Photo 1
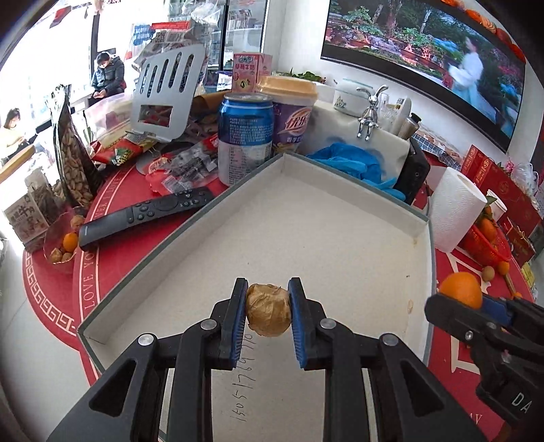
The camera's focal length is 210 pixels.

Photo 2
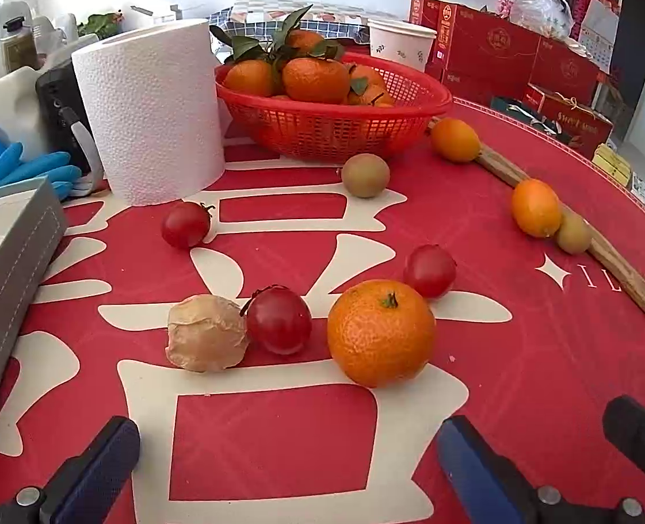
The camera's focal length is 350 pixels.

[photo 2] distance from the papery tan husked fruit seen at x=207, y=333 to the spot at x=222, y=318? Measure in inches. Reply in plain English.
Straight-line distance, the papery tan husked fruit seen at x=207, y=333 to the spot at x=222, y=318: 0.3 in.
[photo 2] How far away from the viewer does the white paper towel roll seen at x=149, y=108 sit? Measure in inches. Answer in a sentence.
The white paper towel roll seen at x=149, y=108 has a depth from the camera of 5.9 in.
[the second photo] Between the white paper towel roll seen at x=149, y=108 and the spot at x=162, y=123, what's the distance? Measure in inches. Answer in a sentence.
The direct distance between the white paper towel roll seen at x=149, y=108 and the spot at x=162, y=123 works out to 0.4 in.
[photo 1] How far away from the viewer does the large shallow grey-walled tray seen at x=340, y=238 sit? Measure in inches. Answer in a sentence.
From the look of it, the large shallow grey-walled tray seen at x=340, y=238 is 8.1 in from the camera.
